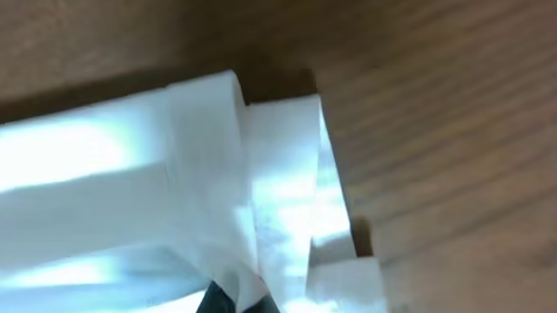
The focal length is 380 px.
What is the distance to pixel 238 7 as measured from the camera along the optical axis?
0.108m

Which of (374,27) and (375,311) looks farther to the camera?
(375,311)

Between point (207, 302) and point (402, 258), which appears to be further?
point (402, 258)

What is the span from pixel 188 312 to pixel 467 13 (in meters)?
0.127

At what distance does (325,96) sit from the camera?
117 mm

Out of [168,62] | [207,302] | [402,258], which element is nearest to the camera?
[207,302]

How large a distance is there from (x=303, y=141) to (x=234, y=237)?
0.037m

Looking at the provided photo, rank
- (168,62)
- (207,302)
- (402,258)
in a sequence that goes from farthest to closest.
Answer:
(402,258), (168,62), (207,302)

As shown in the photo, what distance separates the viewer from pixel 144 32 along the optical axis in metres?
0.108

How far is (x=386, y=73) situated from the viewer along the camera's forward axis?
11.6 cm

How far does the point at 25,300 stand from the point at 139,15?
0.107m

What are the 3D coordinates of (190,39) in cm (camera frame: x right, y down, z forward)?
(-2.6, -3.4, 11.0)

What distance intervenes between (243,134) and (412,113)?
0.051m

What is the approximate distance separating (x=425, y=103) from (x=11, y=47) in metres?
0.125

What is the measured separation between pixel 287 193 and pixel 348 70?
0.041 meters

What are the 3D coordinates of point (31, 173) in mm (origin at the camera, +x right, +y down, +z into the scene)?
(-81, 5, 117)

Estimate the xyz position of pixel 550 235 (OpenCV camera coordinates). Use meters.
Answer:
(0.089, 0.026, 0.135)

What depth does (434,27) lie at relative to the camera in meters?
0.113

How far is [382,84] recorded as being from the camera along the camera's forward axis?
0.385 ft

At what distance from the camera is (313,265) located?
128 millimetres

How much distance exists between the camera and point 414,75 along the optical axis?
117mm

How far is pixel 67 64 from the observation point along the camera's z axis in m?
0.109

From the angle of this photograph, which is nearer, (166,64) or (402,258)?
(166,64)
